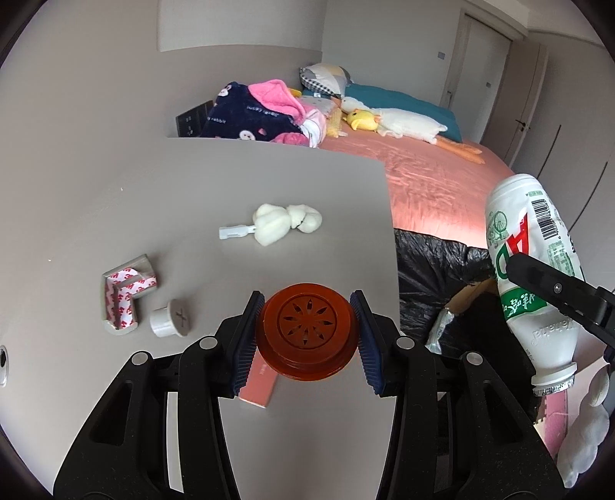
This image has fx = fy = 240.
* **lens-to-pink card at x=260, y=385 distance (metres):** 0.140
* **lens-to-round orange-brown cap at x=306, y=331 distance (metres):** 0.086
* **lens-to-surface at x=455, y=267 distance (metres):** 0.430
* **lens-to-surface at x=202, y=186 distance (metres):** 0.314
